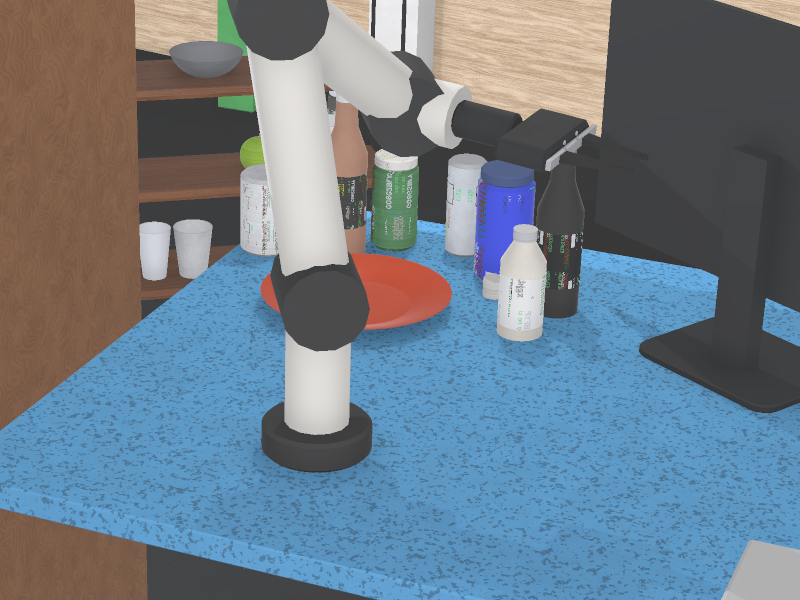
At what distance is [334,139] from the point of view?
8.850 feet

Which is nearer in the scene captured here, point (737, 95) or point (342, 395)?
point (342, 395)

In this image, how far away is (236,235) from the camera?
16.496ft

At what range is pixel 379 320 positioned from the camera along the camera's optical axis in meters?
2.55

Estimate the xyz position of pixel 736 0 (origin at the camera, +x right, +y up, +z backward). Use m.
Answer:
(0.895, 0.796, -5.371)

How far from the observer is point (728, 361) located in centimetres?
244.7

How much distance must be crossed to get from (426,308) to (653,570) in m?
0.64

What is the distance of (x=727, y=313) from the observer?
2429 mm

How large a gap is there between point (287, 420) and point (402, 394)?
0.20 metres

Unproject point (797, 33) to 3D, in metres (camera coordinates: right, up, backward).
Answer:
(0.448, 0.300, -2.277)

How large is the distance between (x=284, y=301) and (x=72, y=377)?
1.291 feet

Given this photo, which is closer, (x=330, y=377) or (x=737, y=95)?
(x=330, y=377)

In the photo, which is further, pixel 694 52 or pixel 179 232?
pixel 179 232

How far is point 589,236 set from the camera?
5097 millimetres

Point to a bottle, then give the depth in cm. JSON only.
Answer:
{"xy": [522, 287], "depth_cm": 248.7}

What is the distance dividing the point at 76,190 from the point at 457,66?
310.7 cm

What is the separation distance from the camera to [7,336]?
2766mm

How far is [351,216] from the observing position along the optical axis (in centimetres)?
272.7
